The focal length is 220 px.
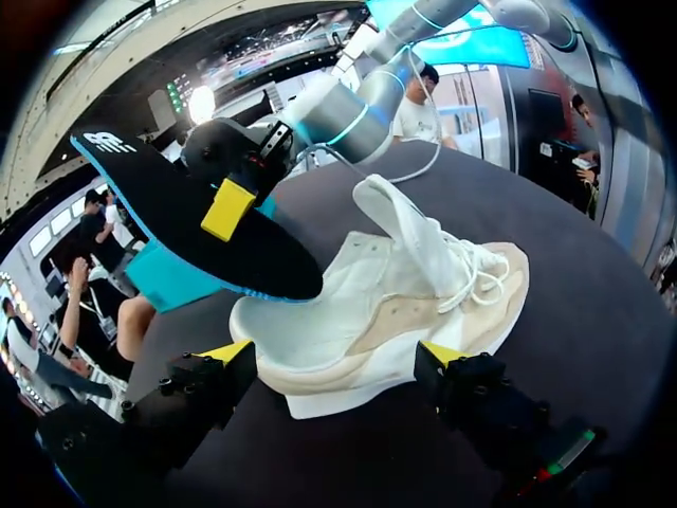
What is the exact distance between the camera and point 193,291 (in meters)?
0.382

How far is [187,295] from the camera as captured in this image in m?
0.386

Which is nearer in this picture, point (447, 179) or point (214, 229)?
point (214, 229)

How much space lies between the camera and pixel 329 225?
45.0cm

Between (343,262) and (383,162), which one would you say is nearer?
(343,262)

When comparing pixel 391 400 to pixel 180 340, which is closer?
pixel 391 400

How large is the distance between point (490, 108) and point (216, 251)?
274.1cm

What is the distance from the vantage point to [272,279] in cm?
13.9

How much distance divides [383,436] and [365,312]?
0.115 meters

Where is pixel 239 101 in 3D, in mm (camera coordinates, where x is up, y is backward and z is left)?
(4434, -4698, 2720)

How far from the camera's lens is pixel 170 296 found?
0.381 meters

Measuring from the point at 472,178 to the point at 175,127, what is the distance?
23.644 feet

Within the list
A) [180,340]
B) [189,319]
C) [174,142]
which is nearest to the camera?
[180,340]

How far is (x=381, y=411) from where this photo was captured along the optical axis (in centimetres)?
16.4

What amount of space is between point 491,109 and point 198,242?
2735 millimetres

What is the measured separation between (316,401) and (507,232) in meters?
0.346

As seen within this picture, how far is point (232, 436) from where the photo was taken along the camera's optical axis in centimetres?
16.7

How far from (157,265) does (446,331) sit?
1.542 feet

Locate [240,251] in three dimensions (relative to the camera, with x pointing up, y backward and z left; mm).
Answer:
(5, -134, 61)

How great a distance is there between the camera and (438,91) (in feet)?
9.165

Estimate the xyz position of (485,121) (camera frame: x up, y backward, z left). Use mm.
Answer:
(1480, -1665, -1595)

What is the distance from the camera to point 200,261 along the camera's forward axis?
4.18 inches

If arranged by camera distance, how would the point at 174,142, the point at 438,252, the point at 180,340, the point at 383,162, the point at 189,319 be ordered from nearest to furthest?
the point at 438,252, the point at 180,340, the point at 189,319, the point at 383,162, the point at 174,142
